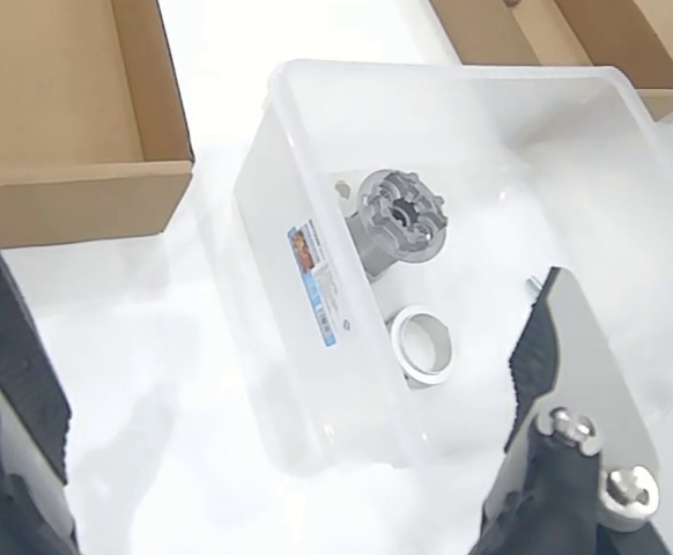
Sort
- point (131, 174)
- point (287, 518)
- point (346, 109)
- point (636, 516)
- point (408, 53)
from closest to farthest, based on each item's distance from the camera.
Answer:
point (636, 516)
point (131, 174)
point (287, 518)
point (346, 109)
point (408, 53)

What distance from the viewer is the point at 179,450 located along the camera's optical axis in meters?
0.267

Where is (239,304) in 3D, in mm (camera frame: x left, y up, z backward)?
(54, -15, -309)

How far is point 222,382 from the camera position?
0.948ft

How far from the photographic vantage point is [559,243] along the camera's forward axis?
1.531 feet

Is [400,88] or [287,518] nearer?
[287,518]

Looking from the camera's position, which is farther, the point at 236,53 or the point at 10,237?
the point at 236,53

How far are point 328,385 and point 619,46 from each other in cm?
49.0

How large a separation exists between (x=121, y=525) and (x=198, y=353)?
0.090m

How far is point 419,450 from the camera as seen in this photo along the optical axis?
23.1 cm

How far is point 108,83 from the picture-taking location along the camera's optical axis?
0.311 metres

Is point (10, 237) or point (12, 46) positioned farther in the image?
point (12, 46)

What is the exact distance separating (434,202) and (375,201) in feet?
0.133

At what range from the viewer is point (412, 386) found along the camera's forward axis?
352 millimetres

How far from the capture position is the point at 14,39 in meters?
0.291

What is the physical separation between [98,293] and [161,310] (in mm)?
34

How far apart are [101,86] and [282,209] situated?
140mm

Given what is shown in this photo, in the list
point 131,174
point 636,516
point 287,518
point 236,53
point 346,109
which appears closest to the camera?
point 636,516

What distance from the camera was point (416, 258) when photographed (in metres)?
0.320

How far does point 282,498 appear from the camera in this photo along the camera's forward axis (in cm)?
28.5

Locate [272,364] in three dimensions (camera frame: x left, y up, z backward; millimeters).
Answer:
(35, -48, -307)

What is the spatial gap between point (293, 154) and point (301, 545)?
193 mm

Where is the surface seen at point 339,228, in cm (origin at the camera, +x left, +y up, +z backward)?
(-0.1, 2.2, -24.9)
